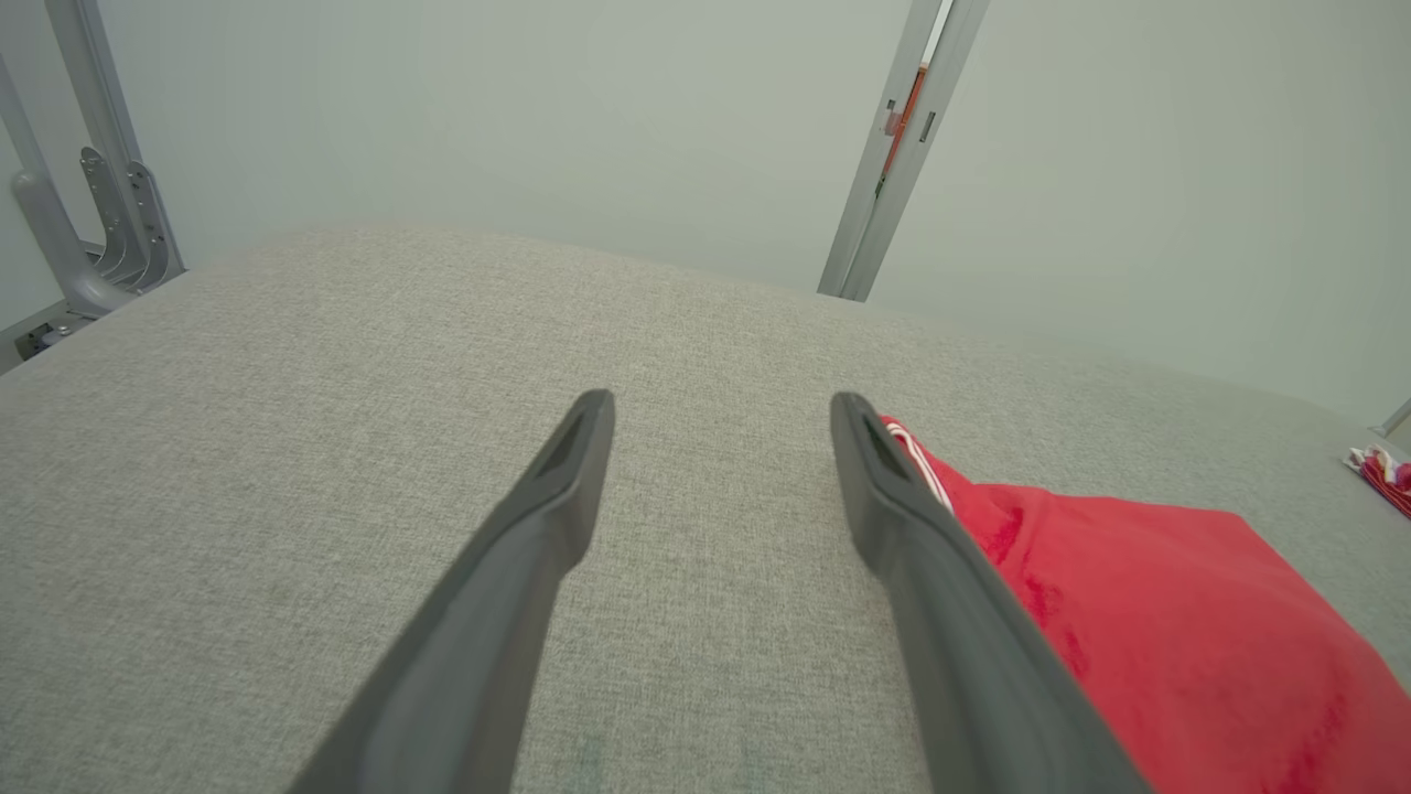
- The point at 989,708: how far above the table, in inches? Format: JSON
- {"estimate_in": 5.2}
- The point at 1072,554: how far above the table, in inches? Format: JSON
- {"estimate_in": 0.9}
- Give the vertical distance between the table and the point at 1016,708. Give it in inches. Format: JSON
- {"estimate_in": 5.2}
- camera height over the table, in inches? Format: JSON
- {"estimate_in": 7.3}
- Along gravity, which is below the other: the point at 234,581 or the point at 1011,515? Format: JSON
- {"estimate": "point at 234,581"}
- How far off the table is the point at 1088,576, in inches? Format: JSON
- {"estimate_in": 0.9}
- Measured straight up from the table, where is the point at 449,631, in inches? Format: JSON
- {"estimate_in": 4.8}
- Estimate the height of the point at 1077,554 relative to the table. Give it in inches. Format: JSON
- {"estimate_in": 0.9}
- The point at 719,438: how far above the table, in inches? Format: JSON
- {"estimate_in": 0.0}
